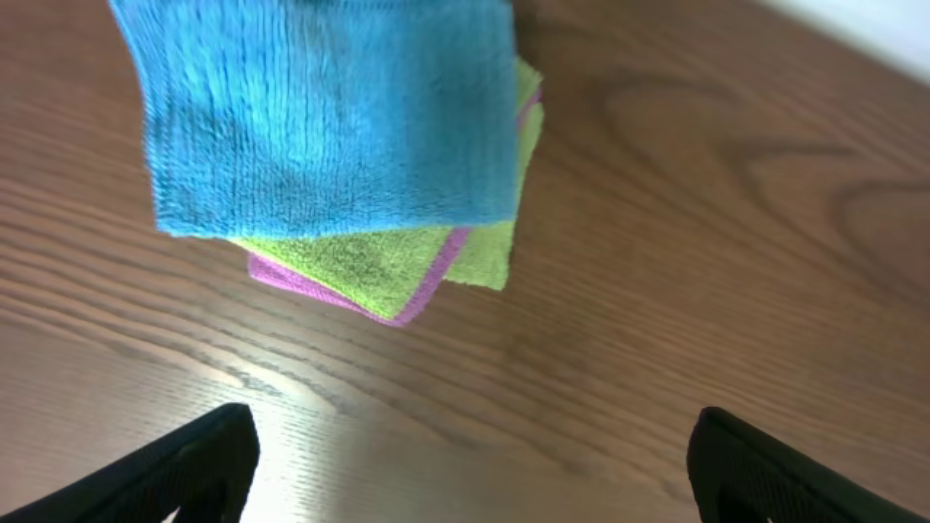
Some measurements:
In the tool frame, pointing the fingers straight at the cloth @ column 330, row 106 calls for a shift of 2.4 in left and 1.7 in up.
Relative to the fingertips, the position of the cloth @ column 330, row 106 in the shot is higher.
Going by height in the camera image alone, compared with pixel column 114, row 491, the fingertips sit higher.
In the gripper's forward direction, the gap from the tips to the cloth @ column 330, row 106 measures 5.7 in.
